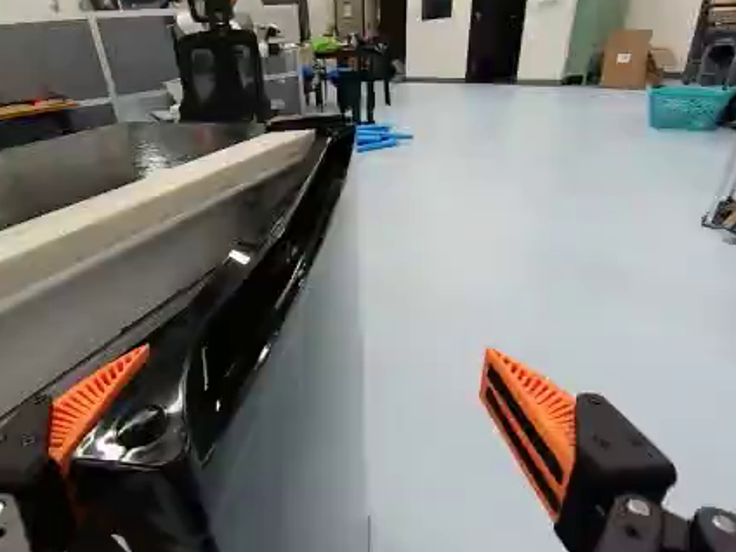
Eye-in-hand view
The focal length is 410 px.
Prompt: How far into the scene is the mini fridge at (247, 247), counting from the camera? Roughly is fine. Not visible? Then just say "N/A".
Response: N/A

Prompt: Find a pale strip and give the pixel. Not visible? Then just say "N/A".
Response: (73, 235)

Prompt: What's the depth of the surface at (195, 158) in this frame? Roughly is fine.
Response: It's 0.4 metres away.

